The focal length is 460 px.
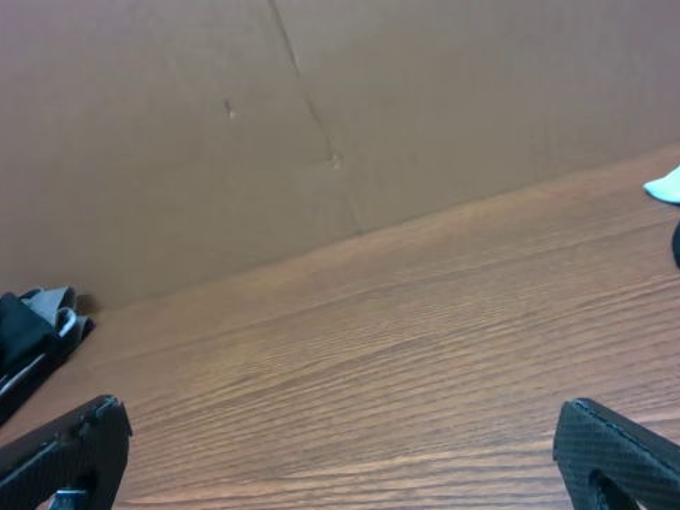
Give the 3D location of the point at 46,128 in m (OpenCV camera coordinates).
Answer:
(-0.390, -0.168, 0.605)

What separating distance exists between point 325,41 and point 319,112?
0.268 feet

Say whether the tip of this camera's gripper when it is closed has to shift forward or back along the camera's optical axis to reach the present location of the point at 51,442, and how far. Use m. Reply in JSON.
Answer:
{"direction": "back", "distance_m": 0.023}

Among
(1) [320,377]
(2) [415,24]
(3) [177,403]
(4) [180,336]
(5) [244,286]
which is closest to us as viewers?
(1) [320,377]

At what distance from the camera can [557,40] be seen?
50.7 cm

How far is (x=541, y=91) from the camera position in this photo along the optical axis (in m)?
0.535

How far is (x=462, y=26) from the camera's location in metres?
0.509

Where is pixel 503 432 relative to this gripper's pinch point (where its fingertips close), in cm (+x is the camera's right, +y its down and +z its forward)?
(10.4, 7.9, 19.7)

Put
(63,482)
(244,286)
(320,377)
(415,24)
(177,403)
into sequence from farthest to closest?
(244,286) → (415,24) → (177,403) → (320,377) → (63,482)

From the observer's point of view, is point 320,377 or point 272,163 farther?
point 272,163

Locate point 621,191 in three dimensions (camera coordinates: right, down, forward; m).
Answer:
(0.302, -0.068, 0.488)

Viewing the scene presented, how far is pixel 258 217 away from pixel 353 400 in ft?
1.155

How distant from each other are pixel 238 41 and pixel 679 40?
1.612ft

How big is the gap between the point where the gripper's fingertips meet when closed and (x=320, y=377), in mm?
321

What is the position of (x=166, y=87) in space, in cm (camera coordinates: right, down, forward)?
(-21.5, -20.8, 56.7)

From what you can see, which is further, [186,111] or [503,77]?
[186,111]

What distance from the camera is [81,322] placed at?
0.680 meters

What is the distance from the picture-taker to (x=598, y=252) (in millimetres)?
414

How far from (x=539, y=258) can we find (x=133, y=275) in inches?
23.00

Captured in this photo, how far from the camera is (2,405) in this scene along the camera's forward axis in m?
0.546

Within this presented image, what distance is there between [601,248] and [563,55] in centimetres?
24.0

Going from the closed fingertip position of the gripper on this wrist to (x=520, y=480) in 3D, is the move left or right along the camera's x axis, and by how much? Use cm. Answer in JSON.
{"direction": "right", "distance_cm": 10.3}

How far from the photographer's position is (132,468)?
39.4 centimetres

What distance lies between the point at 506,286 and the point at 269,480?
259mm

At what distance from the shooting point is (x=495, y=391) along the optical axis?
322 mm

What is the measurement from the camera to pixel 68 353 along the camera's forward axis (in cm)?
65.1

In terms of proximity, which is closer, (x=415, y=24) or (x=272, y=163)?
(x=415, y=24)
